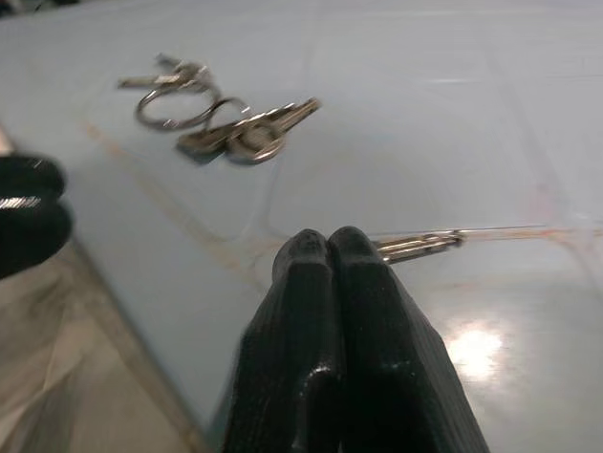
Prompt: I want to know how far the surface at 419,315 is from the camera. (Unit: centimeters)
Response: 7.6 centimeters

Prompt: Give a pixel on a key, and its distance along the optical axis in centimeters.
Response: 420,248, 11.8 centimeters

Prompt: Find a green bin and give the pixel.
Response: No green bin visible

